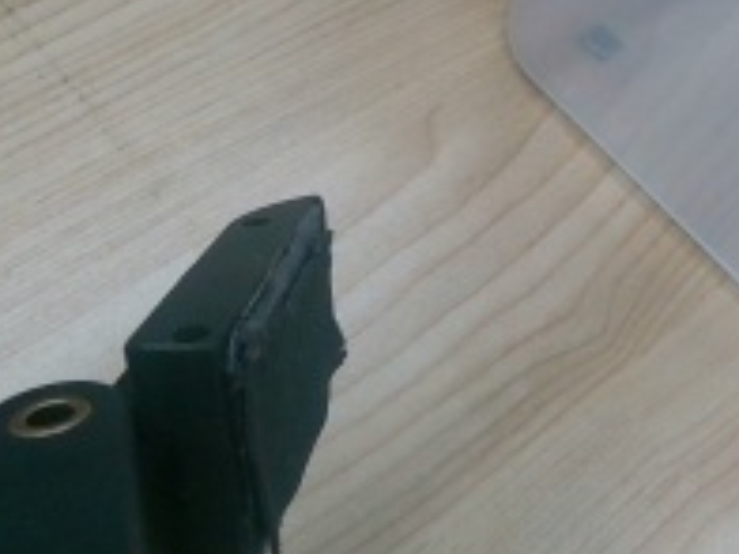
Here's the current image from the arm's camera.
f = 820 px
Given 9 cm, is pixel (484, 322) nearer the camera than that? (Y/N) N
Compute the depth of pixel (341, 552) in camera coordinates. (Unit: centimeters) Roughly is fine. 17 cm
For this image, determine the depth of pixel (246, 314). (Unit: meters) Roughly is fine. 0.08 m
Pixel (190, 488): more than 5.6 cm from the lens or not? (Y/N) Y
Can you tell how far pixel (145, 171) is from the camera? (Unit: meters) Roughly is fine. 0.21 m
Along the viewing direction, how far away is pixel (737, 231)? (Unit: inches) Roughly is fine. 7 in
